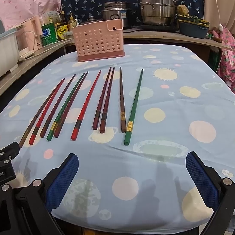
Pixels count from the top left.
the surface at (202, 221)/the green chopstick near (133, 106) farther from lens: the green chopstick near (133, 106)
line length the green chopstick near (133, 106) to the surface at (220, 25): 1.017 meters
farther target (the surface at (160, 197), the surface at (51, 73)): the surface at (51, 73)
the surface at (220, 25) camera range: 0.561 meters
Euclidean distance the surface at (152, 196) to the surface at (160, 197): 0.009 meters
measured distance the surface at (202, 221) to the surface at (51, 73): 0.571 meters
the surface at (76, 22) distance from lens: 1.035 meters
